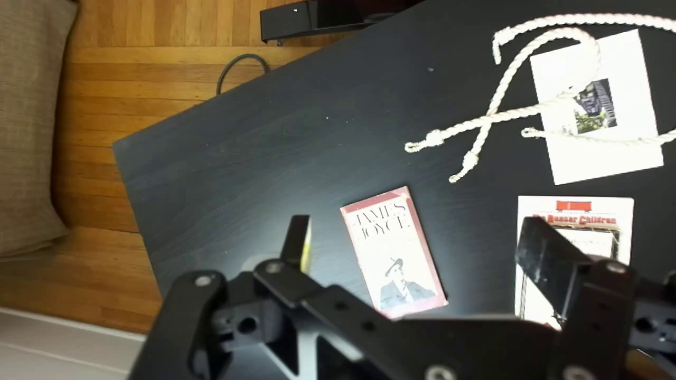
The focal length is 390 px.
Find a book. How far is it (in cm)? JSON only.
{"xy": [381, 218], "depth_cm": 58.6}
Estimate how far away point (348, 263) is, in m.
0.605
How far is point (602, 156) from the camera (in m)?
0.514
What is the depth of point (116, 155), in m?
0.700
